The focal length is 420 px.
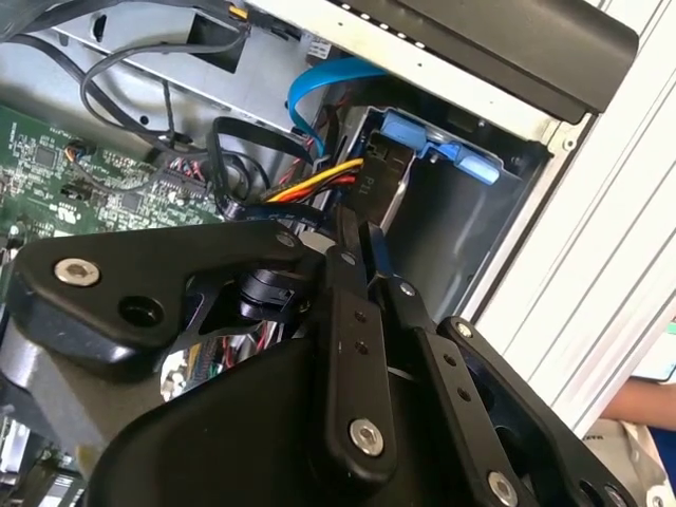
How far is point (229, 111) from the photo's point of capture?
0.933 feet

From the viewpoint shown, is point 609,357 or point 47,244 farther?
point 609,357

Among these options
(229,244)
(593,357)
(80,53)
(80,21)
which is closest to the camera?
(229,244)

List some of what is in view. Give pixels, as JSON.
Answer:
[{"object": "flat blue wire", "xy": [319, 75]}]

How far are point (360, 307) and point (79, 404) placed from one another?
0.057 meters

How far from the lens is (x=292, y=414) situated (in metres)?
0.070

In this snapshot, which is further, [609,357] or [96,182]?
[609,357]

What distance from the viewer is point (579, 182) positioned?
13.16 inches

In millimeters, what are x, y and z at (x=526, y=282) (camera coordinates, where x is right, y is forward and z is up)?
(164, 360, -26)

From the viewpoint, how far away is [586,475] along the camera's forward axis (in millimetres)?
79

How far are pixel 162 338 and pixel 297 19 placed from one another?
107 millimetres

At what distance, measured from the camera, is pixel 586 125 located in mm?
150

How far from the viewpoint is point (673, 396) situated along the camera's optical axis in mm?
548

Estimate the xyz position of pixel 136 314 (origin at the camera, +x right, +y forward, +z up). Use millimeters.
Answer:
(-35, 72, -11)

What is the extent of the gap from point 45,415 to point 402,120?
135mm

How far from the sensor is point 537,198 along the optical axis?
15.8cm

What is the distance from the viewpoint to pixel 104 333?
6.3 cm

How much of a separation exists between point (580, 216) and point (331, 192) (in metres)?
0.265
